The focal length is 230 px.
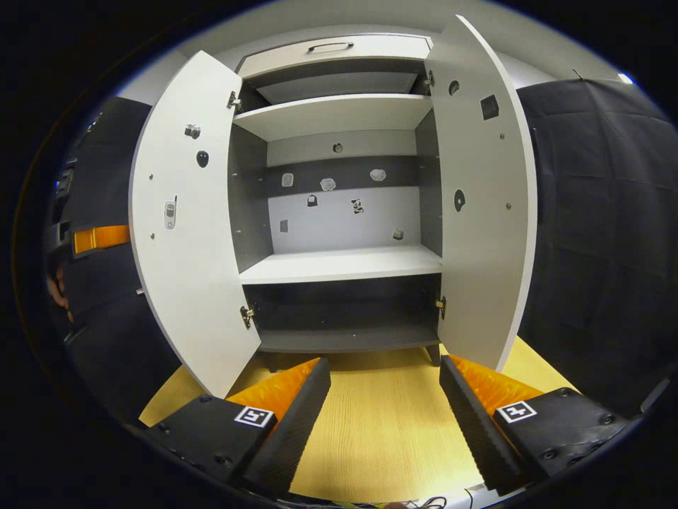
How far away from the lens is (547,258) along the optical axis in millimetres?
656

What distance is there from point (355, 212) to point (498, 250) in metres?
0.49

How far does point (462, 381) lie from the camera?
3.49 inches

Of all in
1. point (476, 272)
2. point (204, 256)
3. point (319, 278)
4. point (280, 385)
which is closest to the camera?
point (280, 385)

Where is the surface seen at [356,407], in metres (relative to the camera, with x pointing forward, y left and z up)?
(0.402, -0.019, -0.392)

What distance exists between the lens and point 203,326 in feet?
1.12

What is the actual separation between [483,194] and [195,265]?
1.541 feet

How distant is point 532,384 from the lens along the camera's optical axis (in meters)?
0.32

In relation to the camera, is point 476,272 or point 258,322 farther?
point 258,322

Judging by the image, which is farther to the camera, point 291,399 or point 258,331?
point 258,331

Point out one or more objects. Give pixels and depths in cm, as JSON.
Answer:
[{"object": "shoe cabinet", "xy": [345, 261], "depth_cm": 54.9}, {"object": "wooden floor", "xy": [380, 431], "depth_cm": 31.9}]

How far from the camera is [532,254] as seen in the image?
0.17 meters

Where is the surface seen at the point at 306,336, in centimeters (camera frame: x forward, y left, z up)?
(56.7, 9.5, -24.5)

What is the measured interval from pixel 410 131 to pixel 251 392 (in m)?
0.77

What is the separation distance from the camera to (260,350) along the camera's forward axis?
52.9cm

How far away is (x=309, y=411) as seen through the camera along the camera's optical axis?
9.4cm

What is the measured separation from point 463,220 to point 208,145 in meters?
0.50

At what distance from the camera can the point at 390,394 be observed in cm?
42.9
